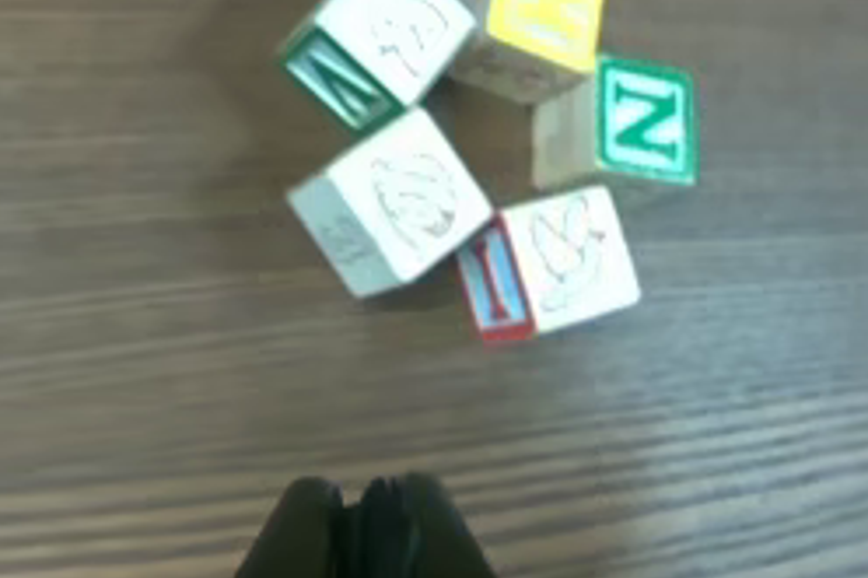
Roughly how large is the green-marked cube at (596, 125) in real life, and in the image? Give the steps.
True span: about 4.0 cm
Endpoints: (536, 122), (696, 132)
Span in the image = sqrt((696 - 536)^2 + (132 - 122)^2) = 160 px
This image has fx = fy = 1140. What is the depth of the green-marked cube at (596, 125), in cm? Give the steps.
Distance from the camera = focal length * true span / span in the image = 1140 * 4.0 / 160 = 28.5 cm
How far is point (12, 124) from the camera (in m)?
0.25
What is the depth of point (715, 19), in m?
0.34
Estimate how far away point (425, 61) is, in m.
0.26
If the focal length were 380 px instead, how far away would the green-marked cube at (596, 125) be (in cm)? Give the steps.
Distance from the camera = focal length * true span / span in the image = 380 * 4.0 / 160 = 9.5 cm
